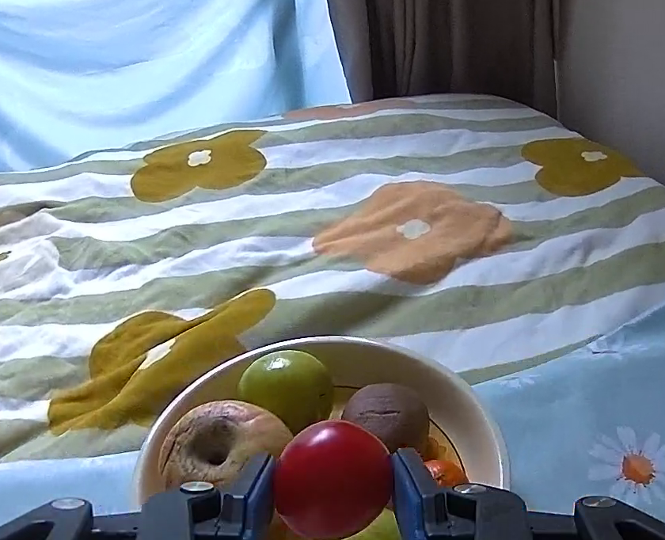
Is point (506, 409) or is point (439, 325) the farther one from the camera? Point (439, 325).
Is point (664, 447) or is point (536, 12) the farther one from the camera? Point (536, 12).
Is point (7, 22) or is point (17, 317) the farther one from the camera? Point (7, 22).
